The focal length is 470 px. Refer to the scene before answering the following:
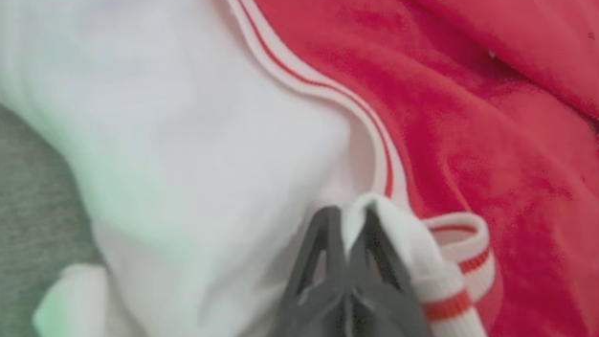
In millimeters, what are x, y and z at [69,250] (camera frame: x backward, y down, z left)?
(-101, 17, 47)

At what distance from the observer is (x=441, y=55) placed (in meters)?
0.16

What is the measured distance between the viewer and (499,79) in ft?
0.56

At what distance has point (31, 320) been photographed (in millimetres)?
95

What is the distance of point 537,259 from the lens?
13.1 cm

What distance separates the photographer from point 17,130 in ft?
0.35

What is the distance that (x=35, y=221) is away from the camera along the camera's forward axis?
10.2cm

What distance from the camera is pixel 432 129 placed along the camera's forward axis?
137 millimetres

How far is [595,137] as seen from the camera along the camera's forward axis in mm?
184

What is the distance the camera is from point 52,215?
0.337 feet

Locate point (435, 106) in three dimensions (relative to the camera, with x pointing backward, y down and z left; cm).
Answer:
(-13.7, -1.8, -4.0)
